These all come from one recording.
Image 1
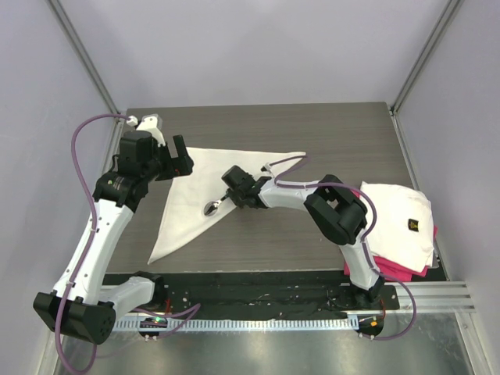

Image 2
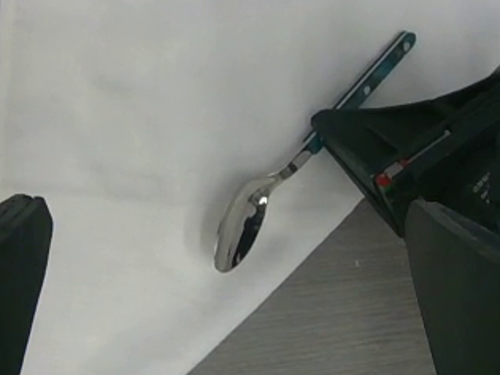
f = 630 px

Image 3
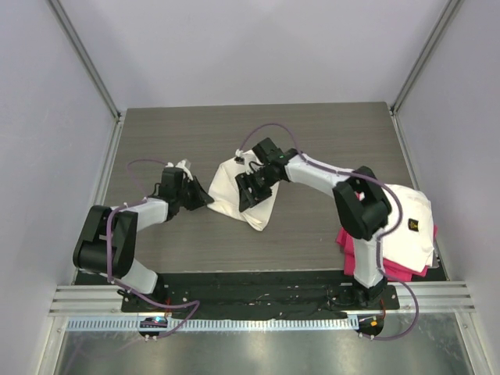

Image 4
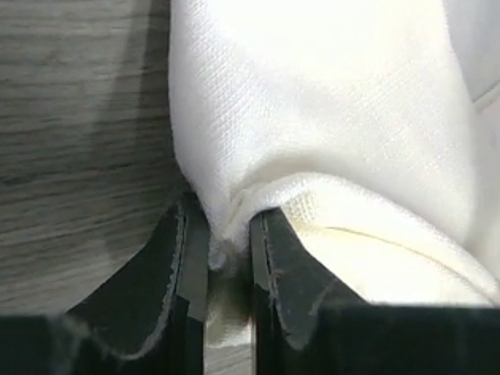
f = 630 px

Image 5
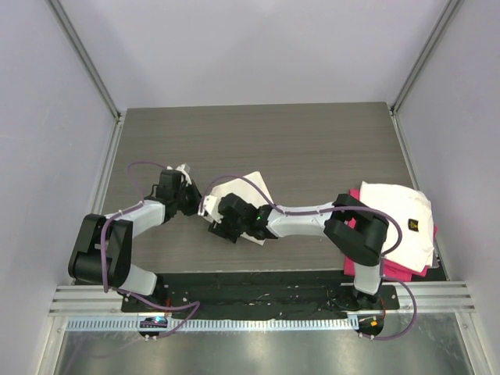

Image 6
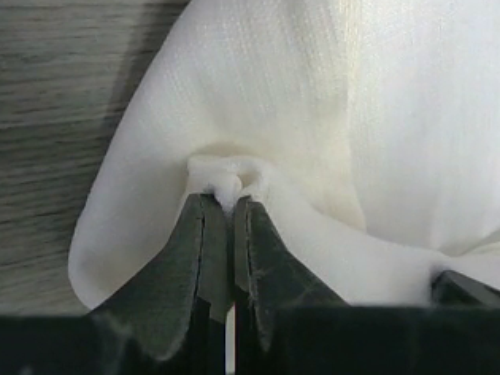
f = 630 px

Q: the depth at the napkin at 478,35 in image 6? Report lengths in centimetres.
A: 20 cm
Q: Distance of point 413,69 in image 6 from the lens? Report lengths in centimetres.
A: 19 cm
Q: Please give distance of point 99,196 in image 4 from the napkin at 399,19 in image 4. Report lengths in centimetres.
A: 10 cm
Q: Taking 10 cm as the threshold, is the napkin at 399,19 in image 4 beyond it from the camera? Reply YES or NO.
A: YES
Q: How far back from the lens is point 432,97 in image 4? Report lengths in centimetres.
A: 20 cm
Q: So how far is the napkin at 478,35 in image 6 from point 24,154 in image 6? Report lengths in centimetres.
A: 15 cm
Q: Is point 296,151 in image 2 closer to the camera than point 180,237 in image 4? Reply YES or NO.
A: NO
